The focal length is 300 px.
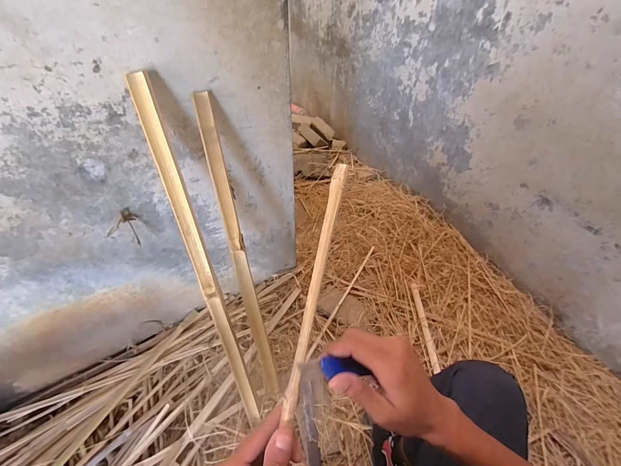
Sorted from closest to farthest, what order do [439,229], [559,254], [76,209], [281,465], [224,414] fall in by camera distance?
[281,465] → [76,209] → [224,414] → [559,254] → [439,229]

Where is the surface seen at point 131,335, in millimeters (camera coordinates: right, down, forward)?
(-551, 316, 926)

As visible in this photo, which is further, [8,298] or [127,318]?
[127,318]

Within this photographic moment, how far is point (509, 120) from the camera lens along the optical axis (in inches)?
37.17

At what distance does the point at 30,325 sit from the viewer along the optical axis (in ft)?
2.405

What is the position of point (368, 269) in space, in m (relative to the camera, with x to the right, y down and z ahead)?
(0.221, 0.140, 1.150)

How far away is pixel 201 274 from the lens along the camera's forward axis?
2.177 ft

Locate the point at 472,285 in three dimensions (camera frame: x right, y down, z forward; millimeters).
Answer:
(594, 193, 1101)

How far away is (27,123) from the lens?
48.2 cm

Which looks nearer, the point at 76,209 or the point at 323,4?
the point at 76,209

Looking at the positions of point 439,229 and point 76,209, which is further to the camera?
point 439,229

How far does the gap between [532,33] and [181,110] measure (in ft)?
3.054

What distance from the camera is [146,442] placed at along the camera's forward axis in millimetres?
792

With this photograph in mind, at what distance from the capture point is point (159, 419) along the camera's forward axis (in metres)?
0.831

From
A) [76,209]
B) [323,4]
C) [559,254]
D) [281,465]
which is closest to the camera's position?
[281,465]

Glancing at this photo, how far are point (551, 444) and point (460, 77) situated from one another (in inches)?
44.55

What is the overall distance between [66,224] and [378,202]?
112.8 centimetres

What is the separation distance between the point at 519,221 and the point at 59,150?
4.152ft

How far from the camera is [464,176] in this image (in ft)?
3.798

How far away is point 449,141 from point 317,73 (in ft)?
3.154

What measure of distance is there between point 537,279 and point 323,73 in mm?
1437

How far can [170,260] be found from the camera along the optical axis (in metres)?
0.832

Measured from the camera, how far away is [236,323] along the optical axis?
40.39 inches
